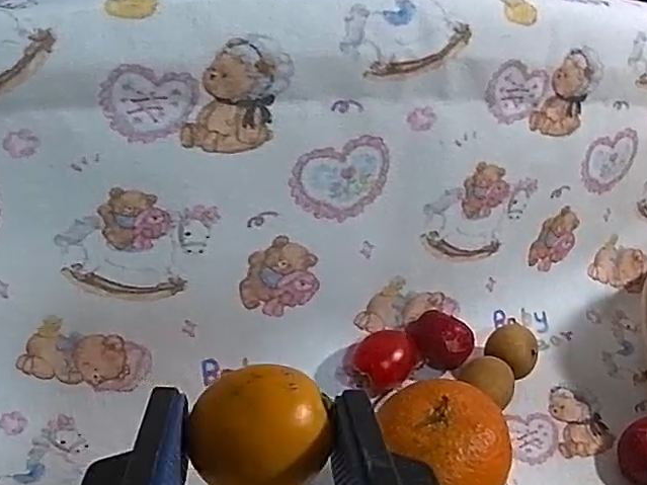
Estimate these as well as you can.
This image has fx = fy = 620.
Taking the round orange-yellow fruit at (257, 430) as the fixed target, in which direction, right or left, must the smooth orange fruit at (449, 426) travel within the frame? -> left
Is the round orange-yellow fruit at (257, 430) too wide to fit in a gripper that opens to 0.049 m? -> no
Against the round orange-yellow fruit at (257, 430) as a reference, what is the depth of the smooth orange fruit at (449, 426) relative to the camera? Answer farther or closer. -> farther
